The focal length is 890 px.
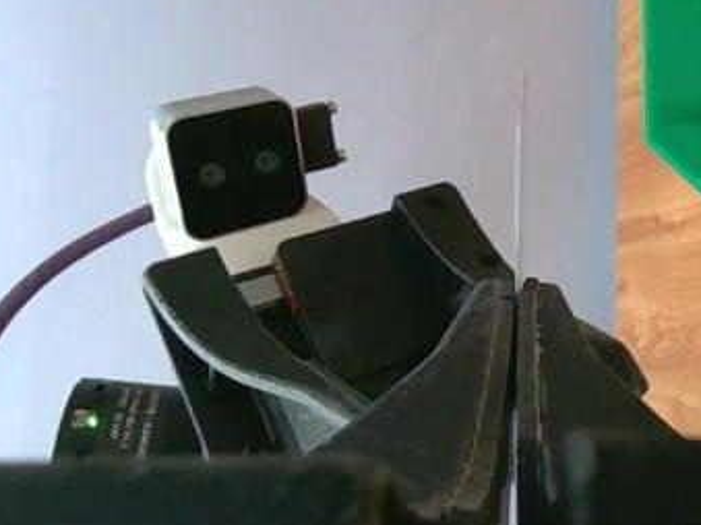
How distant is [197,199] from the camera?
29.7cm

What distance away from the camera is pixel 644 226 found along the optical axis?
2.378 feet

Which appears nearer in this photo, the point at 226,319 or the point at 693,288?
the point at 226,319

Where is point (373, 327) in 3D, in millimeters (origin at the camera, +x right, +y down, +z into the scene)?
(8, 19, 270)

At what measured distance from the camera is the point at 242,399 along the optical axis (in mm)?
251

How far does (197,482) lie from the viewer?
0.119 ft

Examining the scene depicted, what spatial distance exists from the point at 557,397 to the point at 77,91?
81.7cm

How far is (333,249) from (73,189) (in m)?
0.612

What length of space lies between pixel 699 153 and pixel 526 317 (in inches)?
16.03

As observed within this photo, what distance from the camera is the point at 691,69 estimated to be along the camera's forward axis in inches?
19.35

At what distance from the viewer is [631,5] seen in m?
0.779

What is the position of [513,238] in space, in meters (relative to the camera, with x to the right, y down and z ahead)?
(0.158, -0.023, 0.843)

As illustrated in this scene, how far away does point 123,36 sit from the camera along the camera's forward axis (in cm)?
85.2

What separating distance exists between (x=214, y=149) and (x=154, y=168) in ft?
0.088

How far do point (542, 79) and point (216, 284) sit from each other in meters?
0.663

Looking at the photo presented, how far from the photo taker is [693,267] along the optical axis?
60.9cm

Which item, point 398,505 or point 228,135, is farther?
point 228,135

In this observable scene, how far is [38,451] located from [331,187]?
335mm

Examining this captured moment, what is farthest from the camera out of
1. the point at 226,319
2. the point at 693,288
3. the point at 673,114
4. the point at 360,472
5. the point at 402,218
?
the point at 693,288

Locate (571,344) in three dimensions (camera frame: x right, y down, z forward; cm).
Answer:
(2.8, 1.1, 11.2)

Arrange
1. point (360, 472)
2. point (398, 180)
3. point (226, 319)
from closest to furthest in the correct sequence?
point (360, 472) → point (226, 319) → point (398, 180)

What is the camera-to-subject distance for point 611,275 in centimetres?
83.9

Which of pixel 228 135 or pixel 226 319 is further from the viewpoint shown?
pixel 228 135
